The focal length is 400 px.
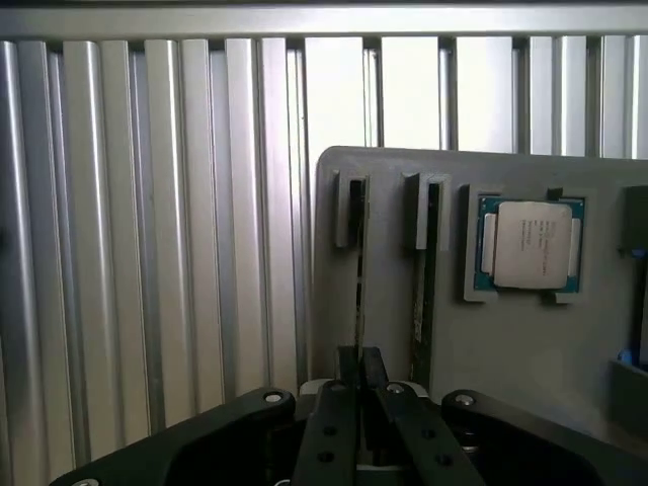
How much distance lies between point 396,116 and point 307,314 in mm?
113

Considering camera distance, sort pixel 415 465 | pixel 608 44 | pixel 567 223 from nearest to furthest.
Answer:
pixel 415 465 < pixel 567 223 < pixel 608 44

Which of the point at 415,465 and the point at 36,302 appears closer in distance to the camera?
the point at 415,465

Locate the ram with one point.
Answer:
(358,265)

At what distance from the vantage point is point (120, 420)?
21.1 centimetres

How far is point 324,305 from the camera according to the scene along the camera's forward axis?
0.671 feet

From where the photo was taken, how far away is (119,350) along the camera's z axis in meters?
0.209

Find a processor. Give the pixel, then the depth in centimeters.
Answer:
(531, 240), 18.8 centimeters

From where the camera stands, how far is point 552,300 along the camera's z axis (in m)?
0.200

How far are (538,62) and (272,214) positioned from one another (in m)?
0.162

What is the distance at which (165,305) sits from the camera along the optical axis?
0.684 ft

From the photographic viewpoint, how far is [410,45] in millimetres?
205

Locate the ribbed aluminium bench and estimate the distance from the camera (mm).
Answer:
(152, 253), 209 mm

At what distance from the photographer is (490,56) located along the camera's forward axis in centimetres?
20.7

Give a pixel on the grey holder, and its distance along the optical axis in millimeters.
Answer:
(527, 343), 206 millimeters

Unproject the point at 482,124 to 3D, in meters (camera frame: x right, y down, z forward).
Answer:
(0.084, -0.065, 0.208)

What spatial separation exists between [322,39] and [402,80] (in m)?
0.046

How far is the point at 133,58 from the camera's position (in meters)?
0.205

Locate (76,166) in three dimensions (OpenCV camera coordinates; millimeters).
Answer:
(-128, -42, 204)

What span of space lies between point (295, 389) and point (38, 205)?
165 millimetres

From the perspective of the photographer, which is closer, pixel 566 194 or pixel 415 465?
pixel 415 465
